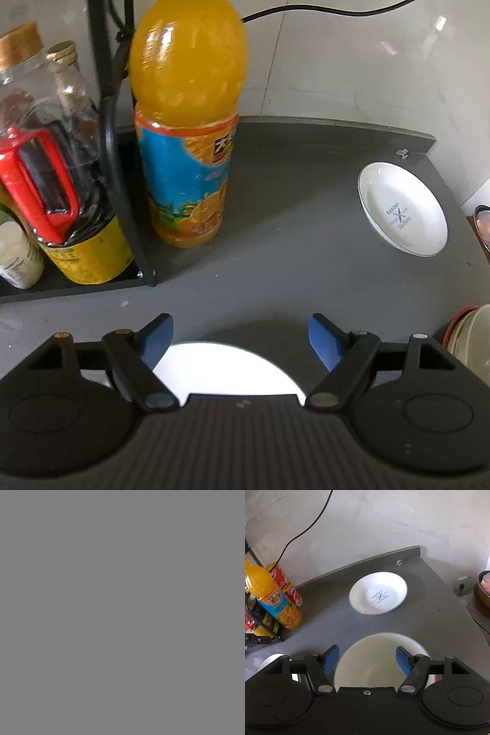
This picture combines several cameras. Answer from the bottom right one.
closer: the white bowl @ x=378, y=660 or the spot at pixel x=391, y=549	white bowl @ x=378, y=660
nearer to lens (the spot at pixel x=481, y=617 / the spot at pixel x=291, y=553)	spot at pixel x=291, y=553
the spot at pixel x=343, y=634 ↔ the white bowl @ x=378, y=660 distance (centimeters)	15.3
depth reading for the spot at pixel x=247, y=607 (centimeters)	29.5
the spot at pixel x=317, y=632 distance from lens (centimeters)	41.2
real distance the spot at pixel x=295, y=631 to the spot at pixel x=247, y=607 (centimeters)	19.1
